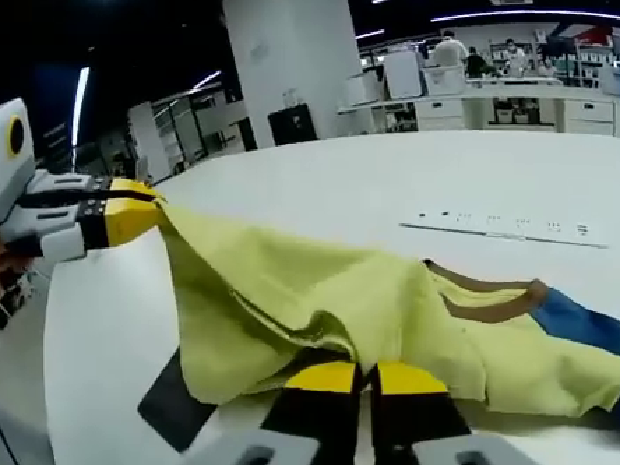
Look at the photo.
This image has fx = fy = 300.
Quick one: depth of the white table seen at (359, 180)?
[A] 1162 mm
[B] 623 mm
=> [B] 623 mm
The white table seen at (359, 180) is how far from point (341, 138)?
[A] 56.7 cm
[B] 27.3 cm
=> [A] 56.7 cm
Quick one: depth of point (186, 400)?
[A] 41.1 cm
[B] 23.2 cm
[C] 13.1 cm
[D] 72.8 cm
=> [B] 23.2 cm
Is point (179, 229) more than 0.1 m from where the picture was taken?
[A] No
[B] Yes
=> [B] Yes
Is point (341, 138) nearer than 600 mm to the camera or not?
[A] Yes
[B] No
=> [B] No
